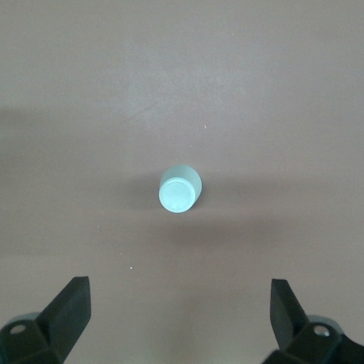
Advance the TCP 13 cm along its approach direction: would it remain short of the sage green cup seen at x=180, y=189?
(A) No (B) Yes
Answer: (B) Yes
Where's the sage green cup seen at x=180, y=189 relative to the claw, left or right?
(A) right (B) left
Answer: (B) left
